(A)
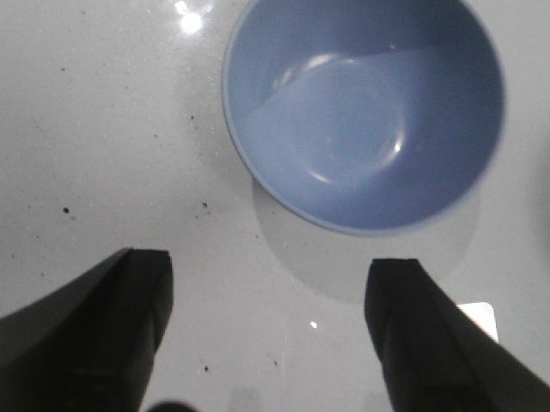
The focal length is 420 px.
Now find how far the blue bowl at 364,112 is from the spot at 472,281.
Around 0.117m
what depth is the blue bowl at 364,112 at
Around 0.255m
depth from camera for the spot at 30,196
Around 0.246m
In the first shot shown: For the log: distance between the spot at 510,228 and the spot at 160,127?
Around 0.217m
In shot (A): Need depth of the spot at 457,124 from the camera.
Around 0.220m
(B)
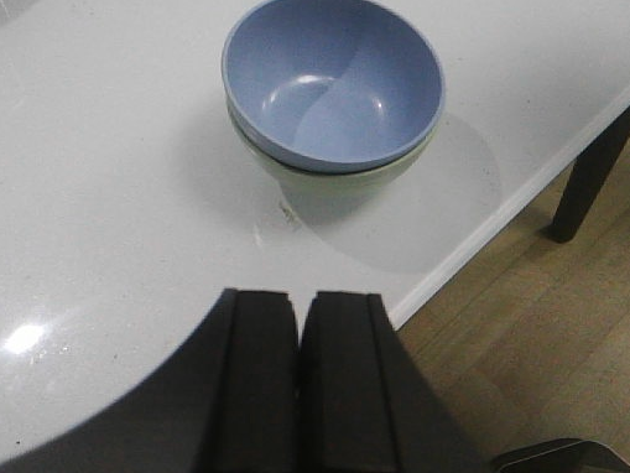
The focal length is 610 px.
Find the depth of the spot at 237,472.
Around 0.074m
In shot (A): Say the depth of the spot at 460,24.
Around 0.214m
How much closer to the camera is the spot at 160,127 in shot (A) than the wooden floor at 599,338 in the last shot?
0.899m
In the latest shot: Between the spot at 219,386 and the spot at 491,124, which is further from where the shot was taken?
The spot at 491,124
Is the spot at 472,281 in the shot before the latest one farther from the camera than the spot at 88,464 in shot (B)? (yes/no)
Yes
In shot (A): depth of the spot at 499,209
Around 0.253m
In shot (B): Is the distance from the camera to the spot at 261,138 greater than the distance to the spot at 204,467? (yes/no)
Yes
